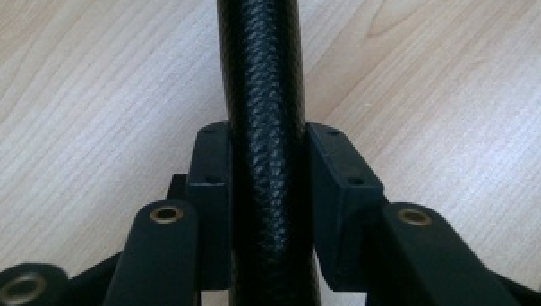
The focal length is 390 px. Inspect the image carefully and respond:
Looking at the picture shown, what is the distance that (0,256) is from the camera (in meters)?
0.169

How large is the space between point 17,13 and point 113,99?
73mm

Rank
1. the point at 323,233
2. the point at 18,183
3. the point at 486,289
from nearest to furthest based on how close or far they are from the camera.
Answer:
the point at 486,289 < the point at 323,233 < the point at 18,183

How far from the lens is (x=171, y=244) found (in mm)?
64

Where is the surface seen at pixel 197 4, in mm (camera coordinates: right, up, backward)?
(-36, 75, -189)

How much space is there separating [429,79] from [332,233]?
129mm

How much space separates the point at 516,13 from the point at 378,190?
6.41 inches

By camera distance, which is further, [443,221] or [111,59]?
[111,59]

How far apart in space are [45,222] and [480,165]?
19.8 centimetres

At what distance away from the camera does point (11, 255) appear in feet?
0.556

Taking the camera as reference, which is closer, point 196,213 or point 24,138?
point 196,213

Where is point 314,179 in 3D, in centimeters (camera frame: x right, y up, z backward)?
(1.0, -0.6, -9.4)

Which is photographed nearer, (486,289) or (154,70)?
(486,289)

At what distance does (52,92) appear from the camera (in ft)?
0.592

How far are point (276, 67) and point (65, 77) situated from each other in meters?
0.133

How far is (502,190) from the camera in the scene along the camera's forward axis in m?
0.179

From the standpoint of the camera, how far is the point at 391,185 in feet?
0.585

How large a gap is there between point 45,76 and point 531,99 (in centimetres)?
22.9

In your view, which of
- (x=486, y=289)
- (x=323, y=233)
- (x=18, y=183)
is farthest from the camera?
(x=18, y=183)

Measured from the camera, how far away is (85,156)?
0.177m

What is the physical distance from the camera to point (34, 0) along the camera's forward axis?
0.187 meters

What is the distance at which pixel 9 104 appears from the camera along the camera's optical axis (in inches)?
7.05

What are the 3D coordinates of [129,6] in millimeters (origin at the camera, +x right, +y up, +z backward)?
(-72, 75, -188)
